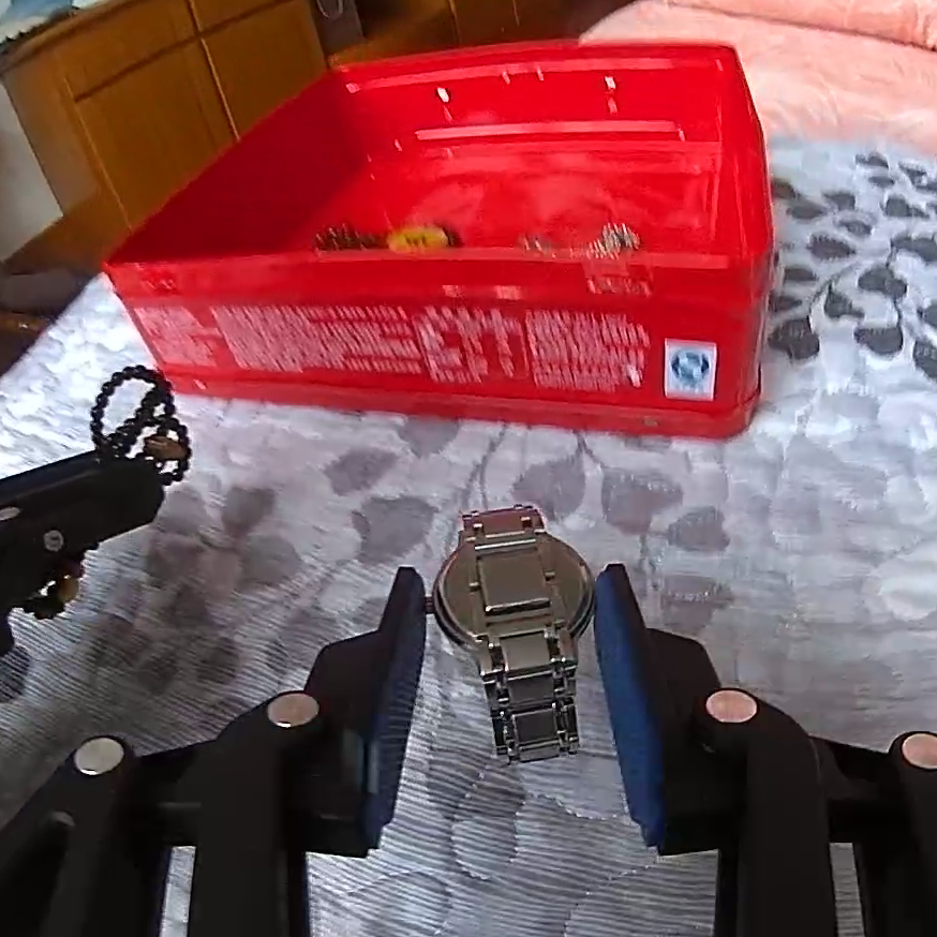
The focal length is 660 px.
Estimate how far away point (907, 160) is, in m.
0.324
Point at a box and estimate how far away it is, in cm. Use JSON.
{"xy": [506, 147], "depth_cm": 38.1}
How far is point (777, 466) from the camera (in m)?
0.195
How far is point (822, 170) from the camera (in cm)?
32.1
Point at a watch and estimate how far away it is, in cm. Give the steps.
Position in the image: (511, 596)
Edge pixels: (444, 633), (582, 633)
Size in the image = 582 - 444 = 138 px
Real size ≈ 2.5 cm
Distance = focal length * real size / size in the image = 660 * 2.5 / 138 = 12.0 cm
